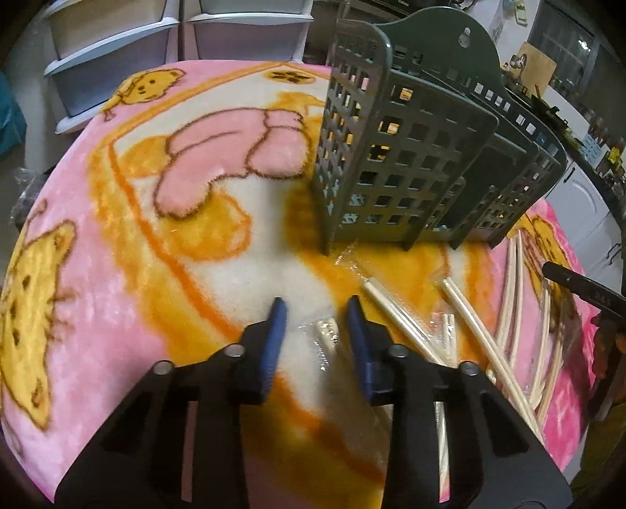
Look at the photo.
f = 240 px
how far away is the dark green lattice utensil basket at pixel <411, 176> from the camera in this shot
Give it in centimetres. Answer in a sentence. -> Along the camera's viewing axis, the dark green lattice utensil basket at pixel <411, 176> is 10.8 centimetres out.
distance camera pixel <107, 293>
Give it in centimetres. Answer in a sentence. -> Seen from the camera, pixel <107, 293> lies at a depth of 10.2 centimetres.
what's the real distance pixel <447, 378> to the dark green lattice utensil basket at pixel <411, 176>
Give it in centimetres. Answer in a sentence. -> As the crow flies, pixel <447, 378> to the dark green lattice utensil basket at pixel <411, 176> is 9.1 centimetres.
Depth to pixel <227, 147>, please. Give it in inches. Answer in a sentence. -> The z-distance from the camera to pixel <227, 147> is 7.5 inches.
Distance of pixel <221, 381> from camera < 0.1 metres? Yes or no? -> Yes
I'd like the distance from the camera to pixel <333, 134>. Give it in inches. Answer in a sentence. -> The range from the camera to pixel <333, 134> is 4.9 inches.
